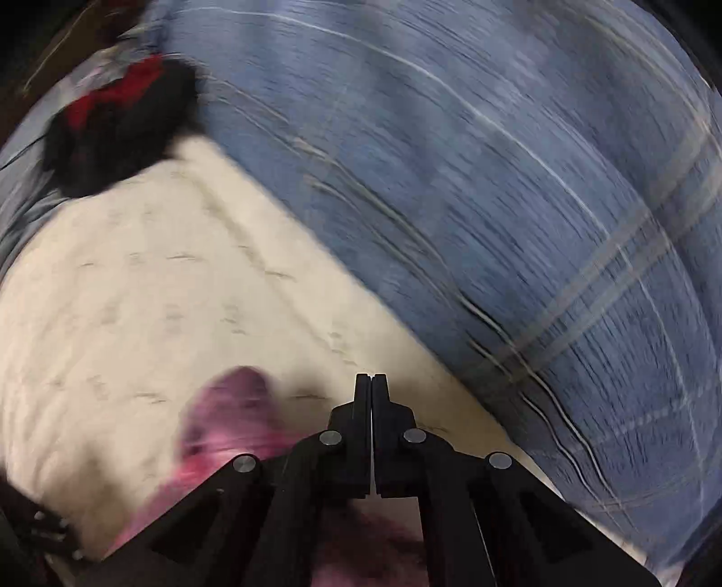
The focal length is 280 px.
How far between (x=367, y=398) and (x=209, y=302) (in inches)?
5.16

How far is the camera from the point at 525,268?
101 millimetres

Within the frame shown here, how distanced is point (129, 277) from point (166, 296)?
51 millimetres

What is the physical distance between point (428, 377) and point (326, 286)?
9.1 centimetres

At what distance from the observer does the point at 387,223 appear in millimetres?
133

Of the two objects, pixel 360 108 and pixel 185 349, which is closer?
pixel 360 108

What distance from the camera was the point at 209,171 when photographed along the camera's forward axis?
0.212 metres

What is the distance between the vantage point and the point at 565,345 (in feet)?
0.327

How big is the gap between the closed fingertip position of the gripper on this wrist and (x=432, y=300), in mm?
53

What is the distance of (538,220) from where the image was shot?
0.296 ft

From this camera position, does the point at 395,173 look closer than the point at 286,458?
No

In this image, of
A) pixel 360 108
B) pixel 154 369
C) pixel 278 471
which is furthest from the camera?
pixel 154 369

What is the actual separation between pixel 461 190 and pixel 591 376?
4.10 inches

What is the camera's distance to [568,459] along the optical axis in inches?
4.55

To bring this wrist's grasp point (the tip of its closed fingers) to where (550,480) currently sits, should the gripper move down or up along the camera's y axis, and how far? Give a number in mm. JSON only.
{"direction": "down", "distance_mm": 83}

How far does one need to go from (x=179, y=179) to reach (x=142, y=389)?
0.209 meters

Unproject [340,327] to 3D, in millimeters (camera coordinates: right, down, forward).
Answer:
(-16, 12, 181)

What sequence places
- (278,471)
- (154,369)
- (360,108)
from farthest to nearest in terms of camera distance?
(154,369), (360,108), (278,471)

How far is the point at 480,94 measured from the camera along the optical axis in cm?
8.0

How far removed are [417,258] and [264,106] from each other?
0.486 feet

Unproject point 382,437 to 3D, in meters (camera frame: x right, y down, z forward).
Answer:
(0.005, 0.041, 0.080)

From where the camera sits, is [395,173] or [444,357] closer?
[395,173]

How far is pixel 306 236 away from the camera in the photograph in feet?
0.651

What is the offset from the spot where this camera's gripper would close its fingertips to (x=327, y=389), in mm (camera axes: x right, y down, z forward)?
(-24, 13, 32)

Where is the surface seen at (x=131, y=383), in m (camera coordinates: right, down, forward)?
(-0.157, 0.050, 0.132)

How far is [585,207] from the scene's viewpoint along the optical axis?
0.075 meters

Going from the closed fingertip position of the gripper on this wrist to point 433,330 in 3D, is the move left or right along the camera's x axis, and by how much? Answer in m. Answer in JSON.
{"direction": "right", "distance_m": 0.035}
